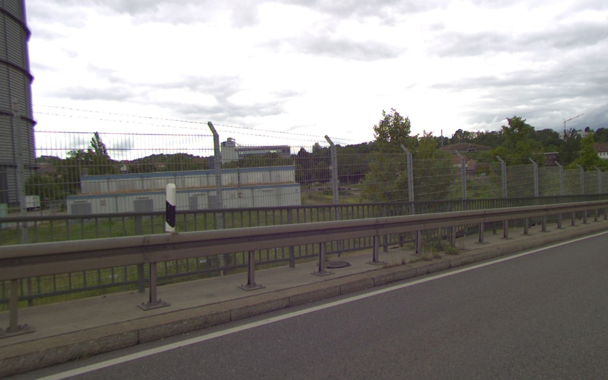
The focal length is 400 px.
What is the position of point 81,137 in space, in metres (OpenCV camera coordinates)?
(-2.70, -0.61, 4.88)

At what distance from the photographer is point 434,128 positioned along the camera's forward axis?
1226 centimetres

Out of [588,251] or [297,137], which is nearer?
[297,137]

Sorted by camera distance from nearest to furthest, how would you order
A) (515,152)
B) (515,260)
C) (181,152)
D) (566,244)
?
(181,152)
(515,260)
(566,244)
(515,152)

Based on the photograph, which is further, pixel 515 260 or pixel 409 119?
pixel 409 119

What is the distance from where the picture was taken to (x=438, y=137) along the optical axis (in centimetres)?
1251

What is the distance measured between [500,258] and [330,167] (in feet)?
13.3

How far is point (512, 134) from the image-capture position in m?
17.6

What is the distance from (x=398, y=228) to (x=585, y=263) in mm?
3824

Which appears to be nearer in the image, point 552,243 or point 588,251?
point 588,251

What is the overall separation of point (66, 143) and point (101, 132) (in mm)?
422

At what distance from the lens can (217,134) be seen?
6.18 meters

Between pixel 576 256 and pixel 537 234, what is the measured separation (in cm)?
255

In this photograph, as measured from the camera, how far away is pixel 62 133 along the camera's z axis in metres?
4.87

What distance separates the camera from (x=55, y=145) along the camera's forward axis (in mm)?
4808

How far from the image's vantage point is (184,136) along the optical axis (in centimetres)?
586

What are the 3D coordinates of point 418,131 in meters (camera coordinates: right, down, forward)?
(3.46, -1.71, 12.18)

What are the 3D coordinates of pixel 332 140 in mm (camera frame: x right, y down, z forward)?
(554, -931, 7861)

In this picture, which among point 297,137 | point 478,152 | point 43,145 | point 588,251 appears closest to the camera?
point 43,145

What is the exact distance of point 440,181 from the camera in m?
10.2

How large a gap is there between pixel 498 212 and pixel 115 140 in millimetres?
8930

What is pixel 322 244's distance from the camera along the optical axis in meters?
6.47

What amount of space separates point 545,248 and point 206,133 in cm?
830
